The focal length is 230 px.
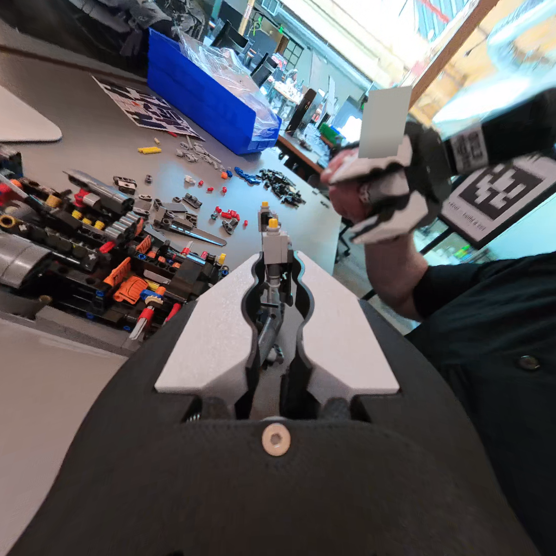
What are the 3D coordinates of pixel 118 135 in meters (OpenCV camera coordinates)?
(-0.235, -0.211, 0.344)

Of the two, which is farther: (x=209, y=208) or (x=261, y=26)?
(x=261, y=26)

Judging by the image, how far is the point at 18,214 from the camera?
16.2cm

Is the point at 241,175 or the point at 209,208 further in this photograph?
the point at 241,175

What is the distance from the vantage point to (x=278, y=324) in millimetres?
216

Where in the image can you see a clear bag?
[228, 69]

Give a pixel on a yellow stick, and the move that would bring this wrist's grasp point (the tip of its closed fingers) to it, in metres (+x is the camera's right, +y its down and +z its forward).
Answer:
(149, 149), offset (-0.197, -0.180, 0.204)

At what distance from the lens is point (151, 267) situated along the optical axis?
18.3 centimetres

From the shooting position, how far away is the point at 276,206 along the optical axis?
49.6 cm

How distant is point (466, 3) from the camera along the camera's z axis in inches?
136.23

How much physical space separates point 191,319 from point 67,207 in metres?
0.171

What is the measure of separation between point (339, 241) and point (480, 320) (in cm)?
263.6

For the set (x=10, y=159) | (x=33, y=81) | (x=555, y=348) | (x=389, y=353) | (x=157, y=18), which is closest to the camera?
(x=389, y=353)

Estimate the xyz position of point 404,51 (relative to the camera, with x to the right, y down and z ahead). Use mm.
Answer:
(2345, -4184, 4319)

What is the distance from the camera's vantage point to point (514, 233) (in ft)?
8.835

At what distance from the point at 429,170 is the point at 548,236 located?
11.372 feet

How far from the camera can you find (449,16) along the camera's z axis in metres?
3.751

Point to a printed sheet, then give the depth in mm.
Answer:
(144, 111), 447 mm

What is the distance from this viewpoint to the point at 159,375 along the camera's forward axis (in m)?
0.066

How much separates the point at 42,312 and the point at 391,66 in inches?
251.47

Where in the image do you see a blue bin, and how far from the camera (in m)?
[204, 99], 0.521 m

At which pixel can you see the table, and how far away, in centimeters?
[90, 120], 33.1 centimeters
